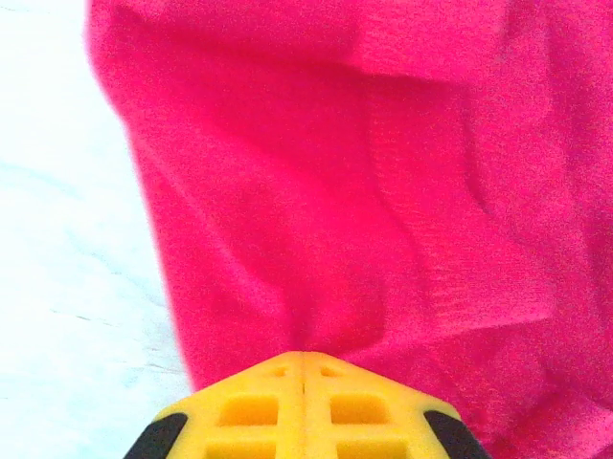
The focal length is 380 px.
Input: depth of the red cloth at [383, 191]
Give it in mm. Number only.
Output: 104
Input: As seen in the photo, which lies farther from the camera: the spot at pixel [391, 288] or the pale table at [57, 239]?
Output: pale table at [57, 239]
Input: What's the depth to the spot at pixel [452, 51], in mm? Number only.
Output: 97
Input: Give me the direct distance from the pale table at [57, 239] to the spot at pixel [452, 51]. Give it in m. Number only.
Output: 0.129
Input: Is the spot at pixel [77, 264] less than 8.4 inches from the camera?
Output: yes
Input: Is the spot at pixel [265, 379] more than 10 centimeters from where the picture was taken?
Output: no
